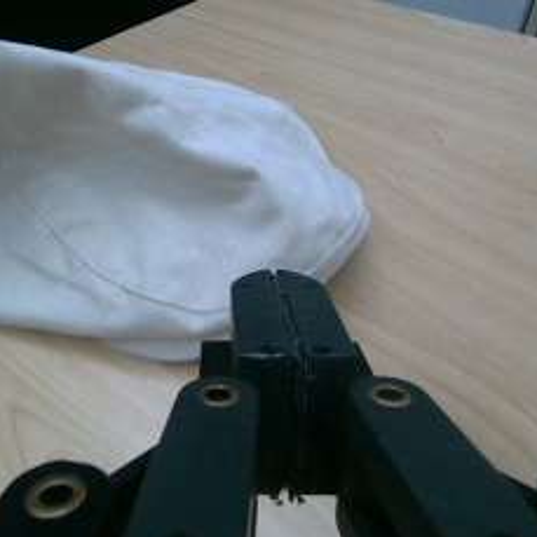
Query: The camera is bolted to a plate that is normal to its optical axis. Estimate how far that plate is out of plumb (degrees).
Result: 46 deg
